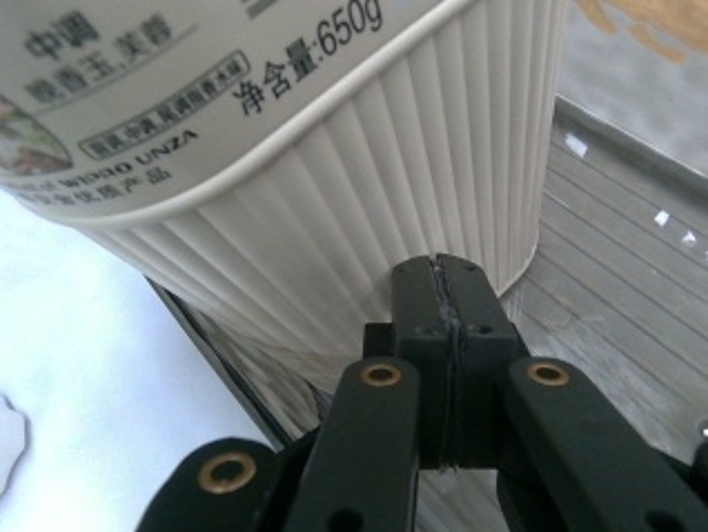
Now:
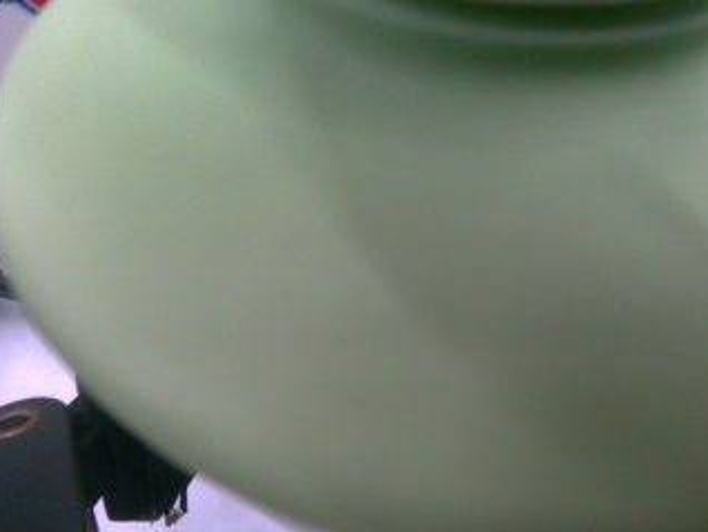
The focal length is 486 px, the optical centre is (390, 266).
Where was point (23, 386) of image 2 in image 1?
out of view
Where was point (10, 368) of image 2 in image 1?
out of view
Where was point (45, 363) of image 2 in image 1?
out of view
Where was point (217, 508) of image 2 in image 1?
out of view
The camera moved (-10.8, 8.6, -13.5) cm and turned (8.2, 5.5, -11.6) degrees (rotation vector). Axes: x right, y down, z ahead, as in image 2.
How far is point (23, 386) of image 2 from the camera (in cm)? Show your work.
Match in image 1: out of view, so can't triangulate
Depth by eye ≈ 23.6 cm
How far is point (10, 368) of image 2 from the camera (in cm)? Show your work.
Match in image 1: out of view, so can't triangulate
Depth by eye ≈ 24.2 cm
